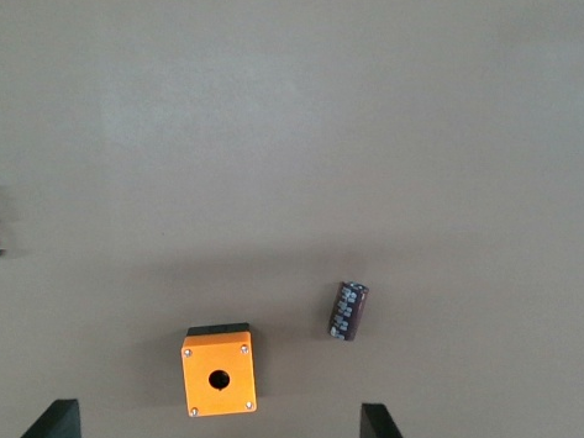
How far off is the point at [340, 380] from whoever took this picture?
57.0 cm
How far into the scene is the point at [500, 56], counting from the camera?
54.2 cm
What's the depth of the point at [343, 336] in this frame?
53.5 cm
